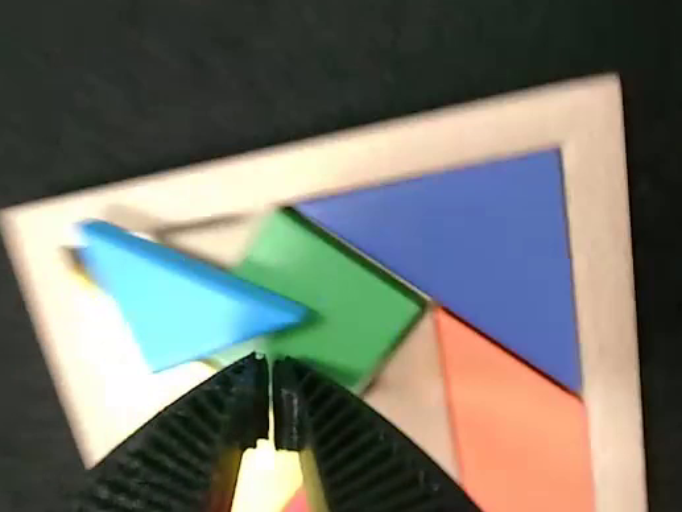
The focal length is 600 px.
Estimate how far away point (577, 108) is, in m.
0.114
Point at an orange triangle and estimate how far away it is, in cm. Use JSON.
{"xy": [508, 446], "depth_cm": 13.7}
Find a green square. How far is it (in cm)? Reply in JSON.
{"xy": [337, 302], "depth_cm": 12.8}
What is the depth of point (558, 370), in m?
0.129
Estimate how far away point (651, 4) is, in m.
0.109
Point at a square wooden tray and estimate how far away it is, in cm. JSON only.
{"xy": [292, 162], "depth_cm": 12.4}
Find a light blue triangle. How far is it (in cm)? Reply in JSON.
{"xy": [173, 302], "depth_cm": 12.8}
